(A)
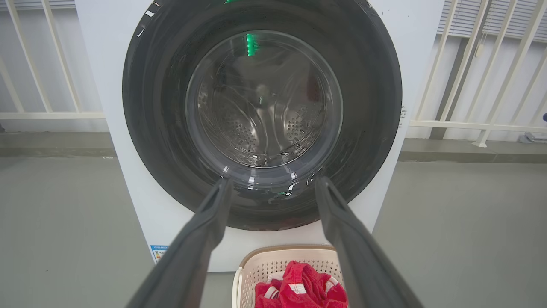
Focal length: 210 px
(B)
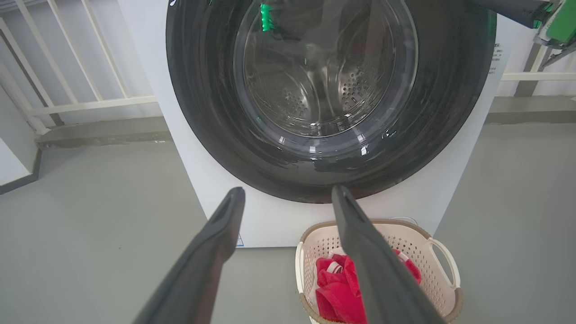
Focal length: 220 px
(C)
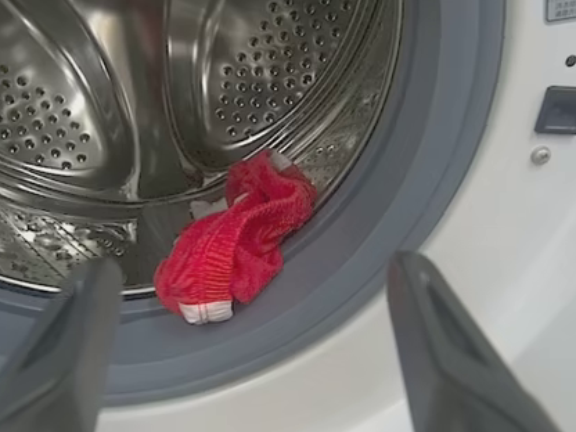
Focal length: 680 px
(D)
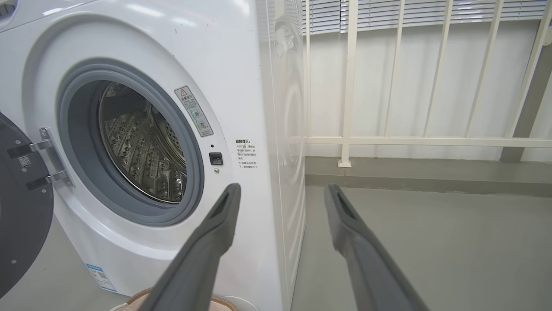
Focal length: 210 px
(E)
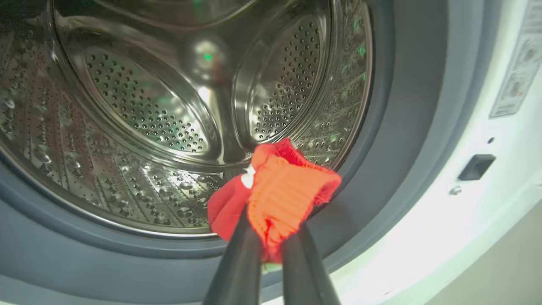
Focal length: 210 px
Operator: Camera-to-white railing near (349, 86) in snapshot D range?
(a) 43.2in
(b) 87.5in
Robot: (a) 43.2in
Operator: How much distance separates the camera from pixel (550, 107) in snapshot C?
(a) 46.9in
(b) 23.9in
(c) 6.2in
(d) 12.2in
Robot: (d) 12.2in
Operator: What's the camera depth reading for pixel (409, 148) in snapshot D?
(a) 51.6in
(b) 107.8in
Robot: (a) 51.6in
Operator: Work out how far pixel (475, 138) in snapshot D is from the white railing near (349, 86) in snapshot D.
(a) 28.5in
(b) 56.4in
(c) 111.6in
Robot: (a) 28.5in
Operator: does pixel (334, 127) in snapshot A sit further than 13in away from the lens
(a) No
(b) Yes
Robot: (b) Yes
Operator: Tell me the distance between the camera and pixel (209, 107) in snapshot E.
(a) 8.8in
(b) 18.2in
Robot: (b) 18.2in
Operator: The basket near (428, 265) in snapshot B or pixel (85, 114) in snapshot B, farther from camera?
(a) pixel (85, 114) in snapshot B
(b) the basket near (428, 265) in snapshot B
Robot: (a) pixel (85, 114) in snapshot B
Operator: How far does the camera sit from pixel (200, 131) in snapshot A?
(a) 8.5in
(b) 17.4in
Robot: (b) 17.4in
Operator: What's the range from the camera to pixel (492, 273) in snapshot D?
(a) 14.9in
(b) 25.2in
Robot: (b) 25.2in
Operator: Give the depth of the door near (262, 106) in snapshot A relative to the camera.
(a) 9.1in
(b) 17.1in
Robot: (b) 17.1in
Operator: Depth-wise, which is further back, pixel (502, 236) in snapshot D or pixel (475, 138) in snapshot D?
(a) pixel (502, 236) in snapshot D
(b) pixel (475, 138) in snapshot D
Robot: (b) pixel (475, 138) in snapshot D
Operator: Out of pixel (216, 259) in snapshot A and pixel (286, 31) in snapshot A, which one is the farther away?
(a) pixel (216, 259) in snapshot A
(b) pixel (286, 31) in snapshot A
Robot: (a) pixel (216, 259) in snapshot A
